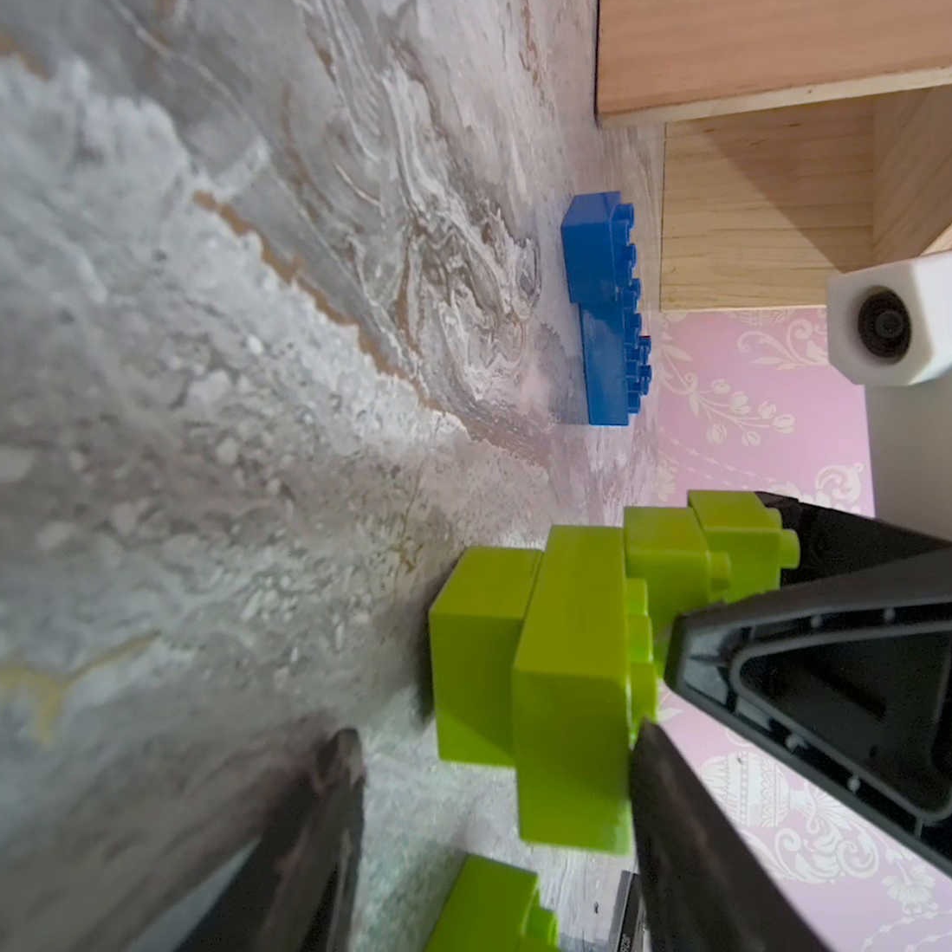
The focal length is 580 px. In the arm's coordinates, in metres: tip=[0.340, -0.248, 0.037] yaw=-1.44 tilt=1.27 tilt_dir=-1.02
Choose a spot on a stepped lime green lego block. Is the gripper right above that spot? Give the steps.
Stepped lime green lego block: pixel (491, 917)
Going straight down, the gripper lands at: (500, 752)
Gap right in the picture ~ 0.033 m
Gap up in the picture ~ -0.060 m
Picture right, in the arm's axes = (cos(yaw), sin(yaw)) = (cos(-1.44), sin(-1.44)) = (0.130, -0.991)
Picture up, in the arm's axes = (-sin(yaw), cos(yaw)) = (0.991, 0.130)
Move = gap right * picture right + gap up * picture up = 0.033 * (0.130, -0.991) + (-0.060) * (0.991, 0.130) = (-0.055, -0.041) m
Goal = tip + move = (0.340, -0.248) + (-0.055, -0.041) = (0.285, -0.289) m
Length of the move = sqrt((-0.055)**2 + (-0.041)**2) = 0.069 m
Lined up (within 0.02 m)? 0.069 >= 0.02, so no
